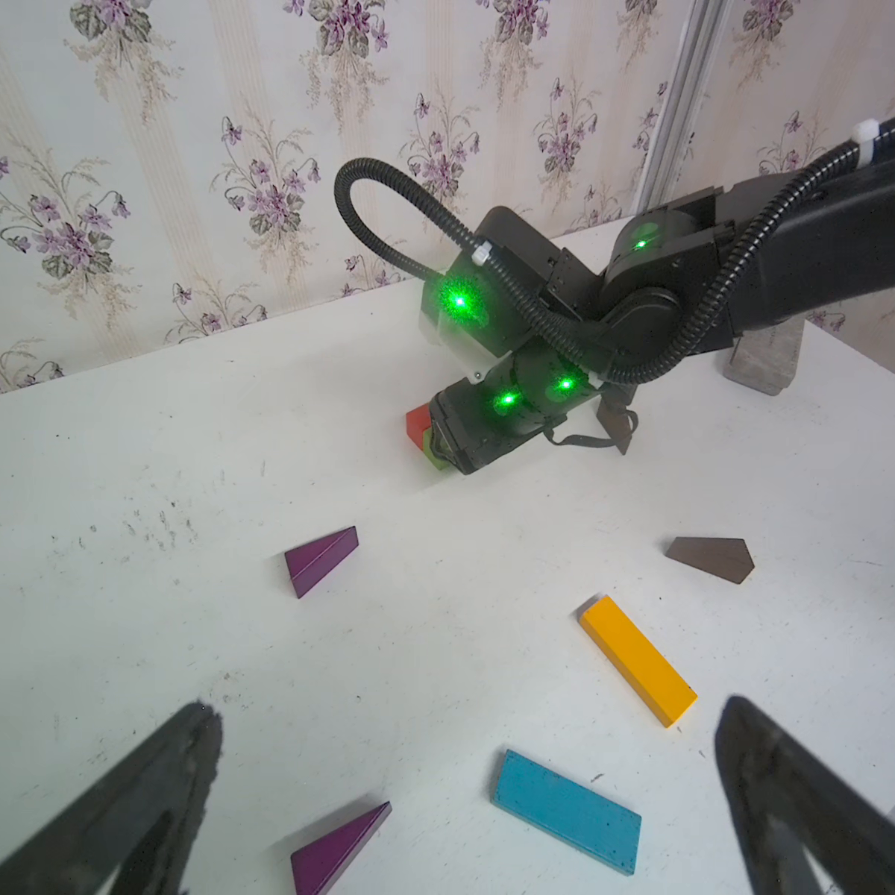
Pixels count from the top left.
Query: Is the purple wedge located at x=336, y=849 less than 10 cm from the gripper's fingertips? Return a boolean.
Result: false
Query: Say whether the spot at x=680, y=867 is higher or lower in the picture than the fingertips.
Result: lower
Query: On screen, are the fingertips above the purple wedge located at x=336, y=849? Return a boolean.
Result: true
